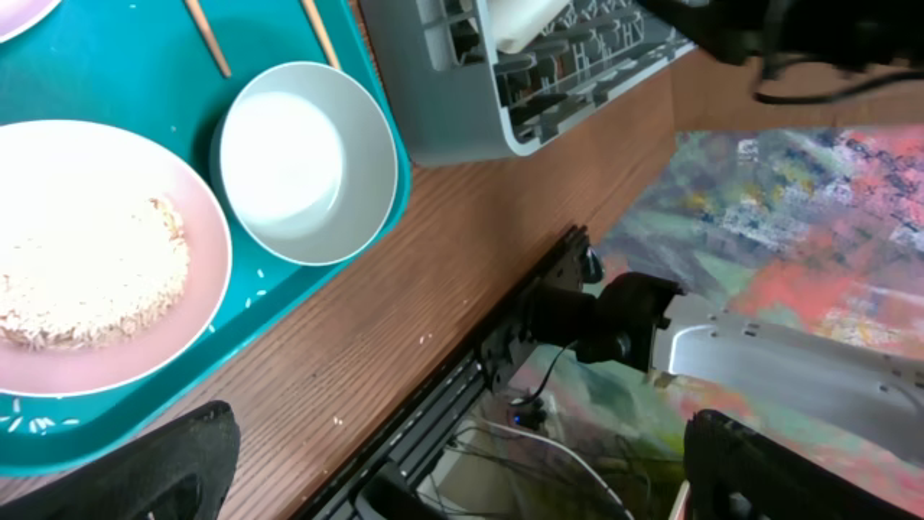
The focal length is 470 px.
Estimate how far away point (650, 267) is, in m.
1.02
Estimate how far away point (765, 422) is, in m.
1.04
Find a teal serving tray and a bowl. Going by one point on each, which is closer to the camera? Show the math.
Teal serving tray: at (110, 65), depth ≈ 23.8 cm
Bowl: at (303, 145), depth ≈ 31.9 cm
Comparison: 23.8 < 31.9
Answer: teal serving tray
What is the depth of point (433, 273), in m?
0.43
